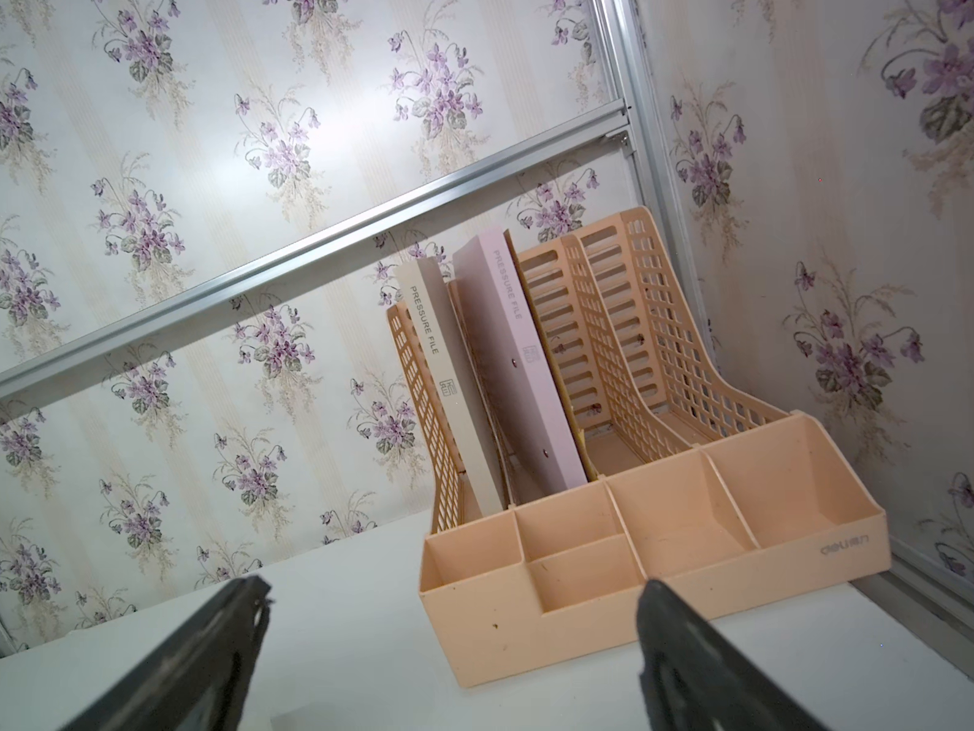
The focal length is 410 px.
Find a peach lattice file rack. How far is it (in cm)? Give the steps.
Pixel: (724, 501)
Endpoints: (424, 608), (862, 485)
Size in the image = sqrt((862 - 424)^2 + (608 - 485)^2) = 455 px
Physical size ≈ 32.5 cm
Distance from the camera = focal length * physical size / size in the image = 410 * 32.5 / 455 = 29.3 cm
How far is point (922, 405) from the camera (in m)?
0.307
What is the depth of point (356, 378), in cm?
61.9
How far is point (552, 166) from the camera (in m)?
0.544
